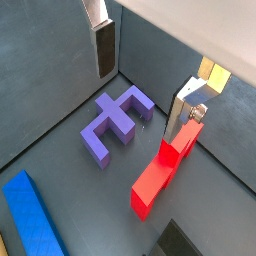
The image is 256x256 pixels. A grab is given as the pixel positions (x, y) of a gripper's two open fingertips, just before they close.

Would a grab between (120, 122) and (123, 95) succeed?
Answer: No

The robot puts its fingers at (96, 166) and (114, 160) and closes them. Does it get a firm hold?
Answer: No

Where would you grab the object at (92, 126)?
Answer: [[91, 107], [107, 134]]

